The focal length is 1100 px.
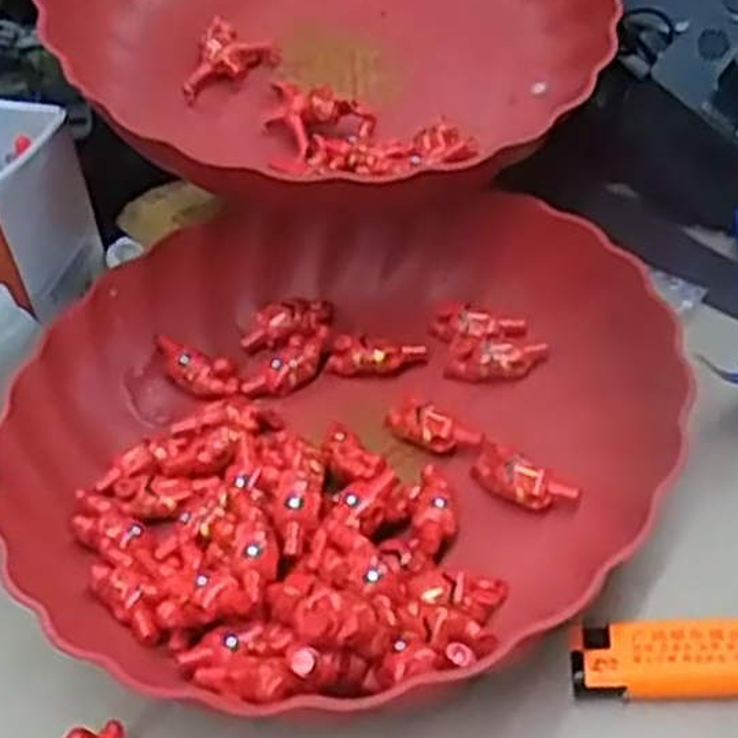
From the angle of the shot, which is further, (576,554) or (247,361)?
(247,361)

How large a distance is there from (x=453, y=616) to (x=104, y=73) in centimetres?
28.6

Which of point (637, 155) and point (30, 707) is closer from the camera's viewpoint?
point (30, 707)

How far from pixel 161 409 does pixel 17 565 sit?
0.115 m

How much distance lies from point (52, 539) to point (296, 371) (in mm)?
117

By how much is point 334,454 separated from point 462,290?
0.100 m

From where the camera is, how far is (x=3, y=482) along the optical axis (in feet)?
1.291

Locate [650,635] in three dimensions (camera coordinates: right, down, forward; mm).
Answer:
(88, 83, 341)

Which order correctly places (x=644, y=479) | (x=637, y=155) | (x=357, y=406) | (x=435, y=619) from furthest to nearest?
(x=637, y=155), (x=357, y=406), (x=644, y=479), (x=435, y=619)

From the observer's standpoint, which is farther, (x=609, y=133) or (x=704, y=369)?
(x=609, y=133)

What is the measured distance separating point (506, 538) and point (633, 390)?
0.074m

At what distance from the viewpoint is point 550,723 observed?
335 mm

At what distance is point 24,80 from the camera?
1.777 ft

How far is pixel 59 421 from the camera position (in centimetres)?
43.5

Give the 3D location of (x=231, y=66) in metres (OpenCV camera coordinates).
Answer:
(-0.062, -0.135, 0.492)

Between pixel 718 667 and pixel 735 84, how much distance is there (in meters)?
0.265

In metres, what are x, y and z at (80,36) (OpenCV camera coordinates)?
(-0.124, -0.143, 0.476)

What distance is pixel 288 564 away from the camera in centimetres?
37.4

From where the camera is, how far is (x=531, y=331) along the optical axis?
45.0 centimetres

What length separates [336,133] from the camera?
469mm

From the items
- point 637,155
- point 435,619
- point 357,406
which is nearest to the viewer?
point 435,619

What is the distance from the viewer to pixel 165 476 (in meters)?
0.420

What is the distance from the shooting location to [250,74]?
0.509 metres
